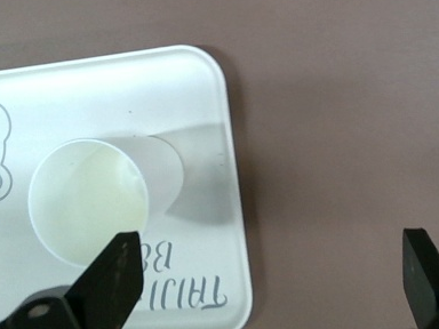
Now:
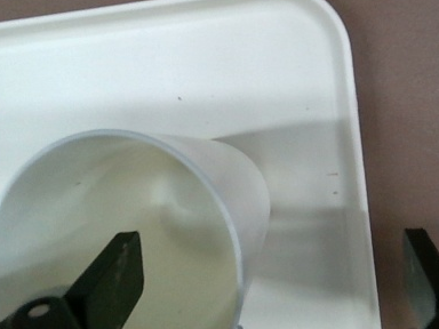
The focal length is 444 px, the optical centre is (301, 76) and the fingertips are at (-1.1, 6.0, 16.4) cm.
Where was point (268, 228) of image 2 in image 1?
[183, 185]
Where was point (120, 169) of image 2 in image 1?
[96, 154]
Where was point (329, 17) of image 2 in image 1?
[213, 66]
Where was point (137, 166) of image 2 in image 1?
[106, 152]
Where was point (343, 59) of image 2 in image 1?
[221, 89]
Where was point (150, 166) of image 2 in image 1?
[113, 153]
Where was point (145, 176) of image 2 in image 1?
[111, 157]
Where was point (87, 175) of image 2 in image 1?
[77, 158]
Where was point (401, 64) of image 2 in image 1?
[258, 90]
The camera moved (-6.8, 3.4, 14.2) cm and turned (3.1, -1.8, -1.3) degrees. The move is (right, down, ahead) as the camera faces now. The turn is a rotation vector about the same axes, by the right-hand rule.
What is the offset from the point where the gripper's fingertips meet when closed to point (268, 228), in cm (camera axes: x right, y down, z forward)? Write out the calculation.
Same point in image 1: (183, 185)
Lens distortion: small
Corrected for the turn = (183, 185) rotated by (-3.1, 1.8, 1.3) degrees = (193, 207)
Disparity in x = 193 - 268 = -75 px
Pixels from centre = 193 - 301 = -108 px
Depth = (focal length * move right - pixels from centre * move ahead) / disparity = (444 * (-6.8) - (-108) * 14.2) / (-75) = (-3019.2 - (-1533.6)) / (-75) = -1485.6 / (-75) = 19.8 cm
Right of the camera = (x - centre x) * depth / focal length = (268 - 301) * 19.8 / 444 = -1.5 cm
Down from the camera = (y - centre y) * depth / focal length = (228 - 76) * 19.8 / 444 = 6.8 cm
From the fingertips = (right, down, depth) - fingertips = (-1.5, 6.8, 19.8) - (-1.1, 6.0, 16.4) = (-0.4, 0.8, 3.4) cm
Would the fingertips close on that exact spot? no
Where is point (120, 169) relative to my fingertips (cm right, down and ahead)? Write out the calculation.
Same point in image 1: (96, 154)
Lens distortion: small, but the parallax is too slight for a reliable depth
Estimated depth ~ 18.6 cm
Right of the camera = (x - centre x) * depth / focal length = (120 - 301) * 18.6 / 444 = -7.6 cm
Down from the camera = (y - centre y) * depth / focal length = (169 - 76) * 18.6 / 444 = 3.9 cm
From the fingertips = (right, down, depth) - fingertips = (-7.6, 3.9, 18.6) - (-1.1, 6.0, 16.4) = (-6.5, -2.1, 2.2) cm
Would the fingertips close on that exact spot? no
